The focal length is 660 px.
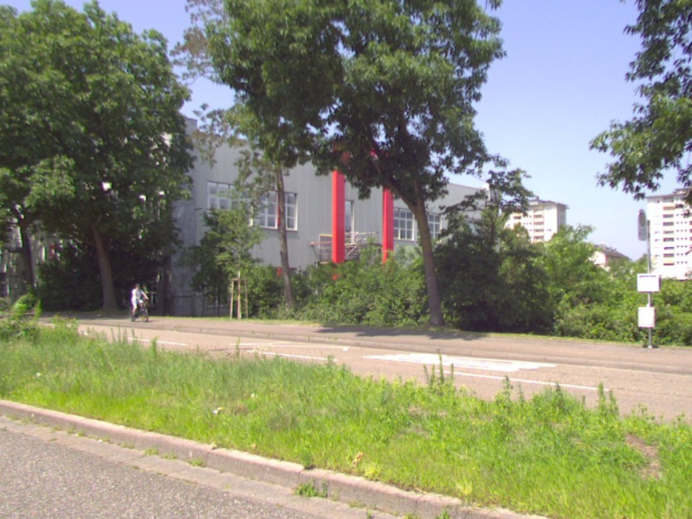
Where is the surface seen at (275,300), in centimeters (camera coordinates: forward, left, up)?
(3873, 400, -232)

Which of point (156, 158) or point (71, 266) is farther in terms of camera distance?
point (71, 266)

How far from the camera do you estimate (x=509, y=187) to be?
2400 centimetres

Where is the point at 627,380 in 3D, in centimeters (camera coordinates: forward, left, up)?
(1117, -487, -204)

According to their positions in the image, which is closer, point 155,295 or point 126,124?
point 126,124

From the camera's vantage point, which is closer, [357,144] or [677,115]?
[677,115]

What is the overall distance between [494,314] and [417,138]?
7.61 metres

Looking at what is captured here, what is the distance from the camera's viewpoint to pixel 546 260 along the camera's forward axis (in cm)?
2957

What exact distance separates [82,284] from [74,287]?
246 cm

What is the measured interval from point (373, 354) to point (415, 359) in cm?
167

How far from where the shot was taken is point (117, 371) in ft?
28.5

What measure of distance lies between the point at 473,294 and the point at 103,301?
25.9m

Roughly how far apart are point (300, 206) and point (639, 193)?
3975cm

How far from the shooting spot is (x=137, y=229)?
3672cm

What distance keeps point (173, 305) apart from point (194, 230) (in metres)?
5.40

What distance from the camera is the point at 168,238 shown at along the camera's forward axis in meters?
38.7

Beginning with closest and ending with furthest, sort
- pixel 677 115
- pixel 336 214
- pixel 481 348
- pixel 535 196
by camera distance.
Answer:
pixel 677 115 → pixel 481 348 → pixel 535 196 → pixel 336 214

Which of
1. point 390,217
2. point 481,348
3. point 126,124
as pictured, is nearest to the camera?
point 481,348

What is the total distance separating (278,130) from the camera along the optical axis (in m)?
21.2

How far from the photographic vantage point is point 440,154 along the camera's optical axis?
22.4m

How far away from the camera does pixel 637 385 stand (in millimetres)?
10606

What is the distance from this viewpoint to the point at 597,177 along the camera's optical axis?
58.2 feet

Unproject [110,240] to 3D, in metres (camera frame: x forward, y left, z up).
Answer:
(38.39, 13.14, 1.06)
